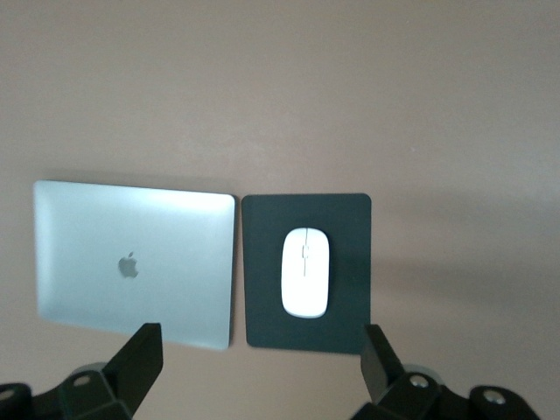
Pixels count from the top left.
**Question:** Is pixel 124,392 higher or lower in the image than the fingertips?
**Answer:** lower

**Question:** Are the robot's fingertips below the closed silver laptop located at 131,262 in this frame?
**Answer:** yes

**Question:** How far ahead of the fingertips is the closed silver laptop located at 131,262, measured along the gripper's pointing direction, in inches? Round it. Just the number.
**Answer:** 12

